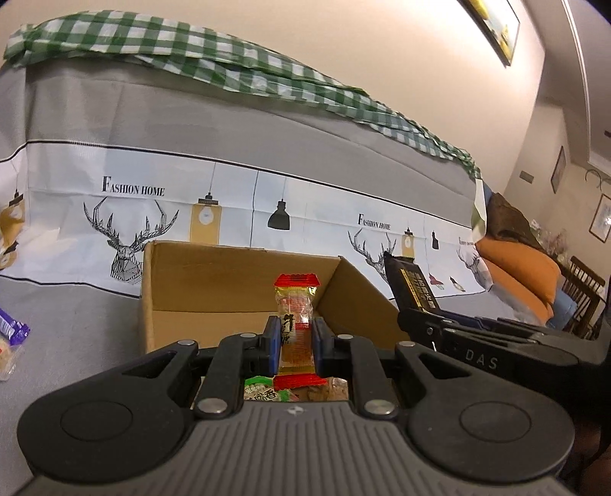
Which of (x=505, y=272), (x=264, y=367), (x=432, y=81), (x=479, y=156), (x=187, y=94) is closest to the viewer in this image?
(x=264, y=367)

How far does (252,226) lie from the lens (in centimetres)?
59.9

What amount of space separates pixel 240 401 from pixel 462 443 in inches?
2.10

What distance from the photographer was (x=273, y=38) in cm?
58.7

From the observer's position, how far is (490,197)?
125.0 centimetres

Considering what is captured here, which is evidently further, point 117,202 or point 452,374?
point 117,202

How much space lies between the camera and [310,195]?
0.669m

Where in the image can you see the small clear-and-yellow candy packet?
(296, 324)

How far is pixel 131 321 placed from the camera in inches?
12.73

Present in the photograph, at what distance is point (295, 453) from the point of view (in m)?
0.047

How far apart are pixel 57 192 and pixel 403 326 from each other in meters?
0.562

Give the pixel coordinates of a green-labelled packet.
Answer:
(262, 391)

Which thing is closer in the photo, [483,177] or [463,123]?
[463,123]

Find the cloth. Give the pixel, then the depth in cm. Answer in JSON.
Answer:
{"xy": [237, 68], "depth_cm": 47.5}

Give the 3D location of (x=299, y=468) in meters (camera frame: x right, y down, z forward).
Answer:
(0.001, 0.040, 0.043)

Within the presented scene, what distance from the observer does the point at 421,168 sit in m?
0.857

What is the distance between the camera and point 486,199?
4.025ft

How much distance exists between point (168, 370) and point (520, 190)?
10.960 ft

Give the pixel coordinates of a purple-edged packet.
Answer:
(9, 336)

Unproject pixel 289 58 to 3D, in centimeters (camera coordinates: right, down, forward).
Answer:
(-1.8, -46.6, 55.6)

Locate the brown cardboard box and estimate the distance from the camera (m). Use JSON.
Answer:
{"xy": [214, 282], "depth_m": 0.347}

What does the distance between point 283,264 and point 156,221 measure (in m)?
0.291
